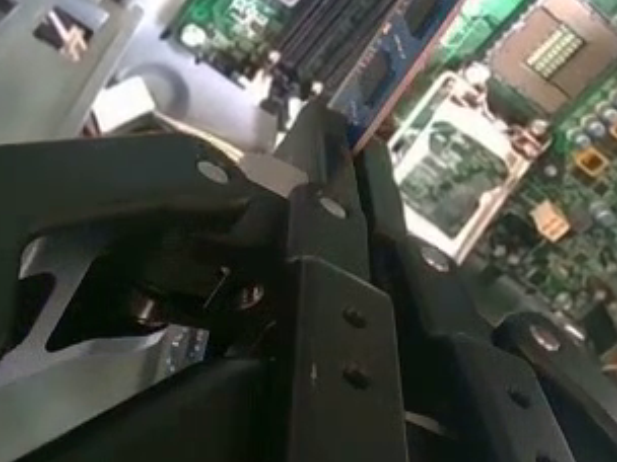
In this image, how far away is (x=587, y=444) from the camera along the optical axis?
0.337 feet

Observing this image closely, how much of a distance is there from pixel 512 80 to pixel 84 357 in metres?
0.236

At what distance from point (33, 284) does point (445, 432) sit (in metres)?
0.049

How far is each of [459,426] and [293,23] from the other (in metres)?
0.224

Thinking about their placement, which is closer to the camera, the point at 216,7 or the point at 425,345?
the point at 425,345

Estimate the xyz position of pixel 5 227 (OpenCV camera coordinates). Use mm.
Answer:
(-31, 0, 81)

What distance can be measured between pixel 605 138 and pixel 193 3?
0.171 meters

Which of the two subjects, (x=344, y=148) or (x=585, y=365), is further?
(x=344, y=148)

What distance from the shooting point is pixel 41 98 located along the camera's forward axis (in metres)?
0.223

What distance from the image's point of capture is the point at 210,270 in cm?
11.3

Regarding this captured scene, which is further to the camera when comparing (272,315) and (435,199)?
(435,199)

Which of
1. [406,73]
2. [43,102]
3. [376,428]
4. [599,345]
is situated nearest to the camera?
[376,428]

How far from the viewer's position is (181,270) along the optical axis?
0.111 metres

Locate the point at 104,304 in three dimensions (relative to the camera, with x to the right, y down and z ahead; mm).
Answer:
(-27, 10, 106)

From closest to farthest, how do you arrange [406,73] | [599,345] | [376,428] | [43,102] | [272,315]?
[376,428] < [272,315] < [406,73] < [43,102] < [599,345]

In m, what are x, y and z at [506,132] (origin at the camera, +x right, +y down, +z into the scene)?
(0.077, -0.039, 0.312)

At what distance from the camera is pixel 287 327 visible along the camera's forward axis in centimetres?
9.0

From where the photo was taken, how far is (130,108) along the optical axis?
287 mm

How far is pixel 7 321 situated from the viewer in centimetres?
7.2

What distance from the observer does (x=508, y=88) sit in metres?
0.309

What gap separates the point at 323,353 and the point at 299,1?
22.4 centimetres

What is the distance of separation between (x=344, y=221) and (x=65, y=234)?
0.149 ft

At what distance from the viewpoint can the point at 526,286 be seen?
0.365 meters
